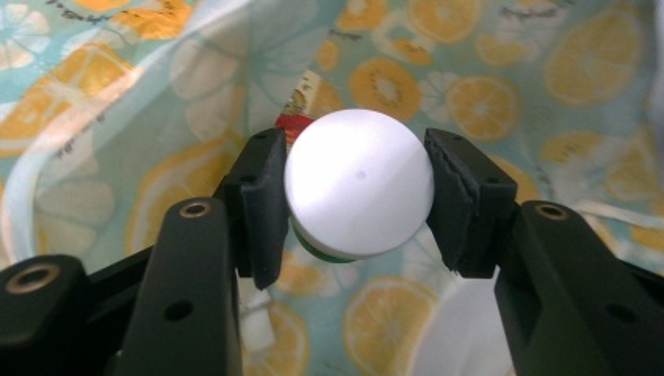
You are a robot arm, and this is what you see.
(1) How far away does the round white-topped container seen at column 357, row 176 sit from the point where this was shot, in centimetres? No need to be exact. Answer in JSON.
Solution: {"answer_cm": 8}
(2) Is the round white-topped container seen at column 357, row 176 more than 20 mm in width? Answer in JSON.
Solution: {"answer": true}
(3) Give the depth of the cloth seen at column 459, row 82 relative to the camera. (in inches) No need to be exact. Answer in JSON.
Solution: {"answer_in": 9}
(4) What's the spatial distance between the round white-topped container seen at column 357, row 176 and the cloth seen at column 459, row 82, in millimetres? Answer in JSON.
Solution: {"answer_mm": 181}
